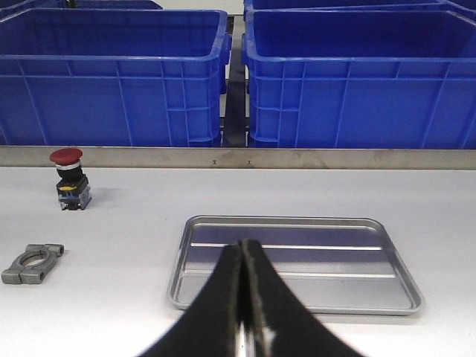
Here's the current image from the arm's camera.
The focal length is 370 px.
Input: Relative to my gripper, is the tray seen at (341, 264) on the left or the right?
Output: right
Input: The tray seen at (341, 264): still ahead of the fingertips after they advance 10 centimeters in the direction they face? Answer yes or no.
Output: yes
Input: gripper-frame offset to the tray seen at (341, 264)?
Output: right: 10.7 centimeters; down: 16.1 centimeters; forward: 23.5 centimeters
